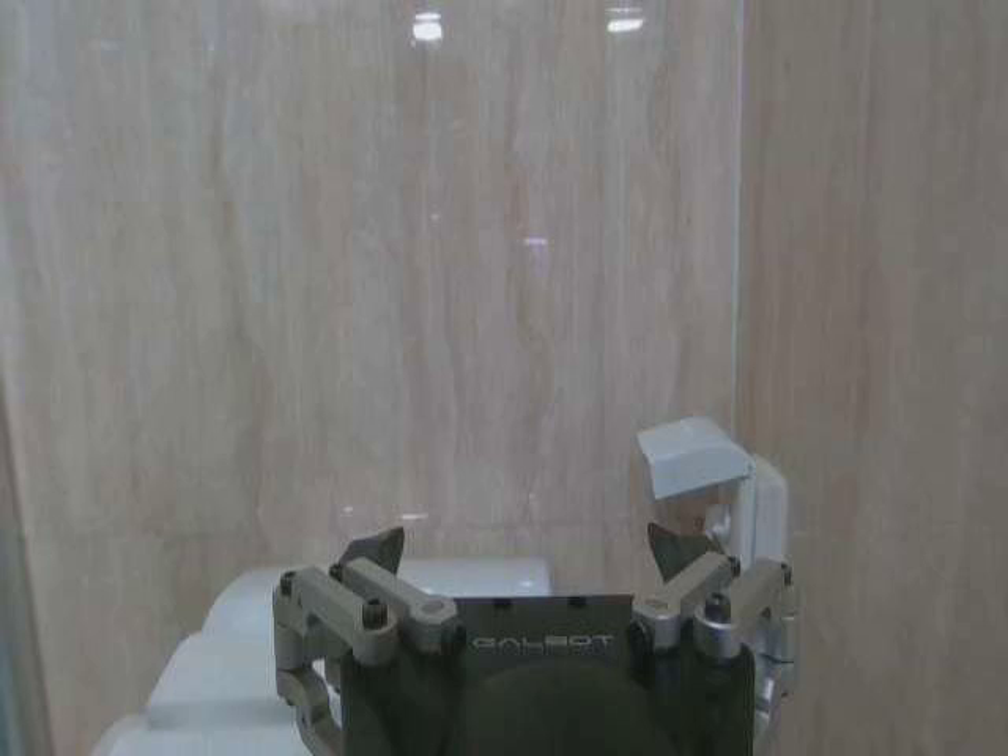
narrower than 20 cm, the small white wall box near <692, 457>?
Yep

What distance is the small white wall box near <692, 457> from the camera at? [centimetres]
57.8 cm

